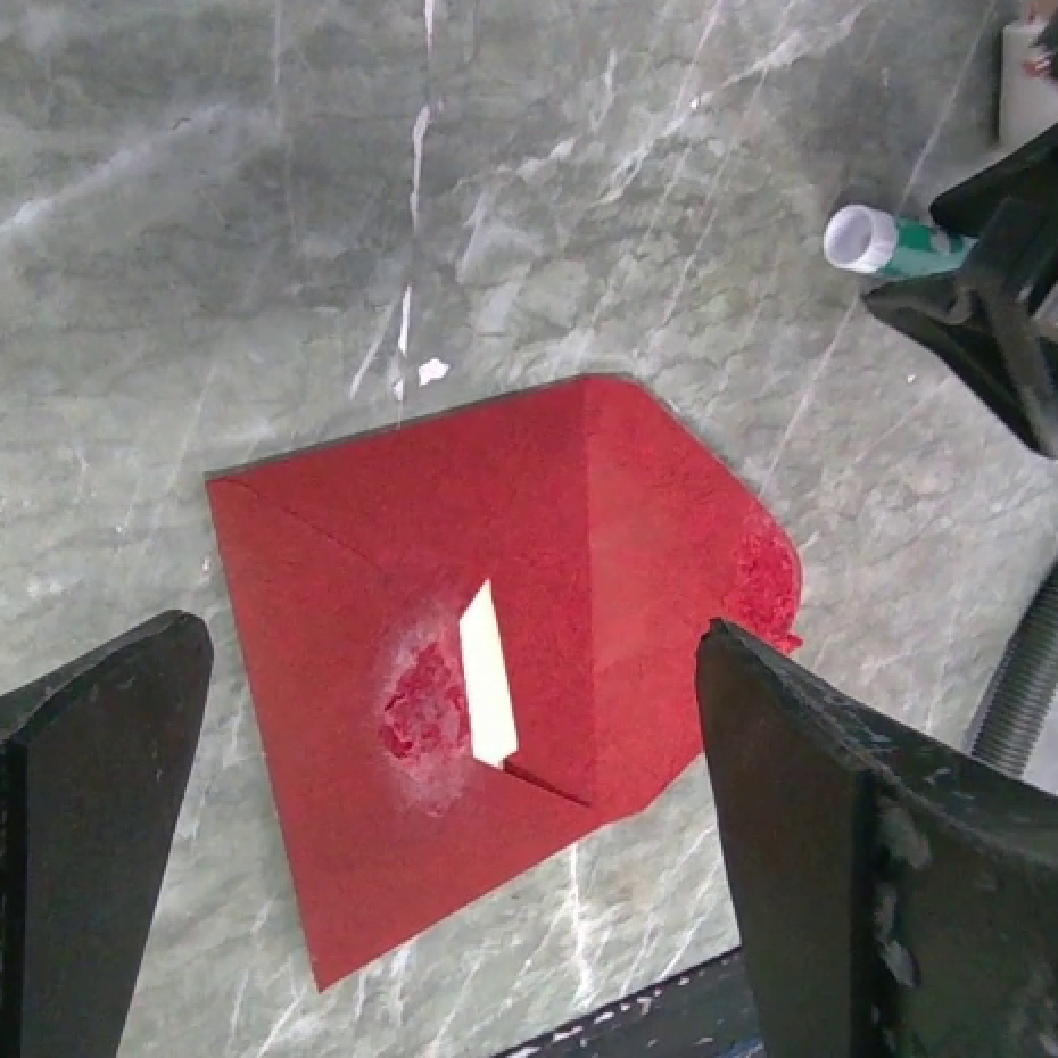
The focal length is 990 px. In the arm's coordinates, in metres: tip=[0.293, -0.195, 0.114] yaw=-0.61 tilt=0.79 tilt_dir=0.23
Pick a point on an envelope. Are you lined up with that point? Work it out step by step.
Envelope: at (349, 567)
Spot straight below the gripper: (220, 472)
Offset right in the picture ≈ 0.031 m
Offset up in the picture ≈ -0.029 m
Picture right, in the arm's axes = (cos(yaw), sin(yaw)) = (cos(-0.61), sin(-0.61)) = (0.820, -0.573)
Picture up, in the arm's axes = (-sin(yaw), cos(yaw)) = (0.573, 0.820)
Move = offset right × picture right + offset up × picture up = 0.031 × (0.820, -0.573) + (-0.029) × (0.573, 0.820) = (0.009, -0.042) m
Goal = tip + move = (0.293, -0.195) + (0.009, -0.042) = (0.302, -0.237) m
Distance to move = √(0.009² + (-0.042)²) = 0.043 m
Lined up (within 0.02 m)? 0.043 ≥ 0.02, so no
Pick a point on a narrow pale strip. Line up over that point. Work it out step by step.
Narrow pale strip: at (488, 679)
Spot straight below the gripper: (220, 472)
Offset right in the picture ≈ 0.075 m
Offset up in the picture ≈ -0.074 m
Picture right, in the arm's axes = (cos(yaw), sin(yaw)) = (cos(-0.61), sin(-0.61)) = (0.820, -0.573)
Picture up, in the arm's axes = (-sin(yaw), cos(yaw)) = (0.573, 0.820)
Move = offset right × picture right + offset up × picture up = 0.075 × (0.820, -0.573) + (-0.074) × (0.573, 0.820) = (0.019, -0.104) m
Goal = tip + move = (0.293, -0.195) + (0.019, -0.104) = (0.312, -0.299) m
Distance to move = √(0.019² + (-0.104)²) = 0.106 m
Already lined up (within 0.02 m)? 0.106 ≥ 0.02, so no
